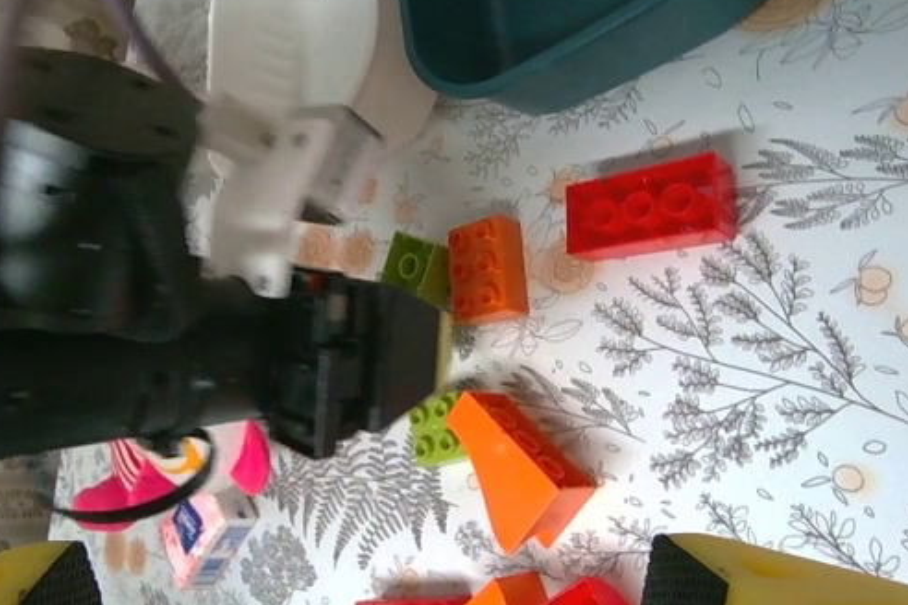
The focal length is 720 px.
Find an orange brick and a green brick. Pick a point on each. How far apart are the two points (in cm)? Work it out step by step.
Orange brick: pixel (488, 259), depth ≈ 34.3 cm
Green brick: pixel (418, 264), depth ≈ 37.4 cm
Gap in the image plane ≈ 3.1 cm
Depth gap = 37.4 − 34.3 = 3.1 cm
Total distance = √(gap in the image plane² + depth gap²) = √(3.1² + 3.1²) = 4.4 cm
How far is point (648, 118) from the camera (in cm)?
31.7
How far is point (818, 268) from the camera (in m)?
0.261
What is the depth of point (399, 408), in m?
0.291
